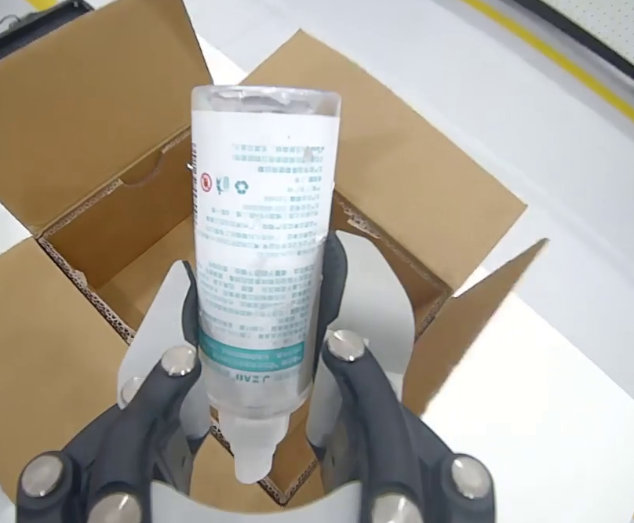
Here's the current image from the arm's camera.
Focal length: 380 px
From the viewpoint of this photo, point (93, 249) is 0.379 metres away.
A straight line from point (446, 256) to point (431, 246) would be 0.016 metres long.
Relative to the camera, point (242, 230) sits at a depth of 0.099 metres.
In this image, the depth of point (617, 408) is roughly 0.540 metres.
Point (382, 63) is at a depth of 1.653 metres.
